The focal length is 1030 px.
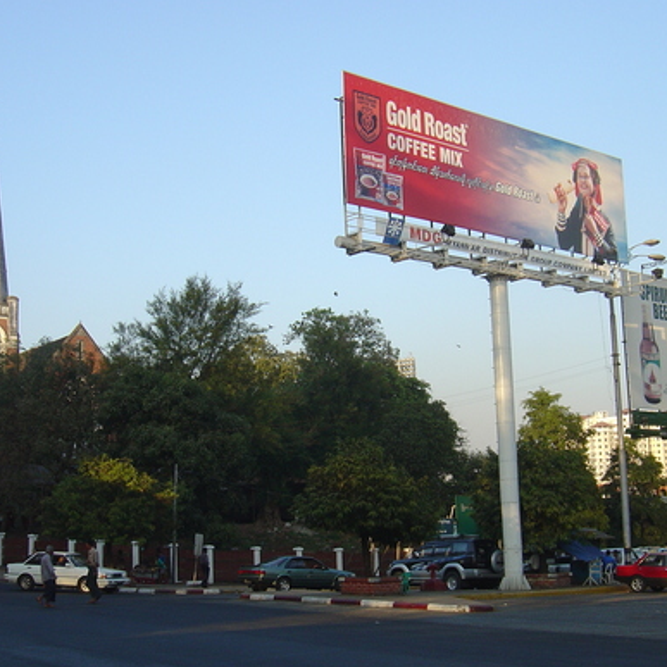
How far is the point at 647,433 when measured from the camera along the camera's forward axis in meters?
43.4

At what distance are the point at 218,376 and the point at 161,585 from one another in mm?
21222

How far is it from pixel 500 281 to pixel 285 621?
15.4 metres

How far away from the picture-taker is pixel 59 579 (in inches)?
1355

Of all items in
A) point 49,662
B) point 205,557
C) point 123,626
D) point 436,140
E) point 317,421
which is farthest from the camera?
point 317,421

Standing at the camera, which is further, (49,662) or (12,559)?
(12,559)

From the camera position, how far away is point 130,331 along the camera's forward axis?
58645 mm

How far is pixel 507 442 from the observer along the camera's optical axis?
3248cm

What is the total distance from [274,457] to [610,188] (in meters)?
31.7

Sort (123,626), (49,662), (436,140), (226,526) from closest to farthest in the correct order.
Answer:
(49,662) → (123,626) → (436,140) → (226,526)

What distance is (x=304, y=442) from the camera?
64888mm

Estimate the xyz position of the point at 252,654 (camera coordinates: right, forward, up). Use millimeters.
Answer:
(-1248, 15722, -4937)

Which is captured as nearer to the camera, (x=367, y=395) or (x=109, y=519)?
(x=109, y=519)

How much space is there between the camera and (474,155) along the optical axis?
32.9 metres

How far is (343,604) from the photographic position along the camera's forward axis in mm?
28989

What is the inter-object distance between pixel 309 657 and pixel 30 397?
36.7 metres

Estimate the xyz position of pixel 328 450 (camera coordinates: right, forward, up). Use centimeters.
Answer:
(-33, 6613, -755)

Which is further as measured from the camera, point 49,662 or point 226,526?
point 226,526

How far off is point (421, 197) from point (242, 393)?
3019cm

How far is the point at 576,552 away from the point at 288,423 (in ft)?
94.9

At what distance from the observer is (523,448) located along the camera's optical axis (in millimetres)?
37595

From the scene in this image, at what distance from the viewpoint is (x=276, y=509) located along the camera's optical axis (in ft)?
219

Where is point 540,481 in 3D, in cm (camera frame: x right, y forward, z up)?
(729, 3623, -523)
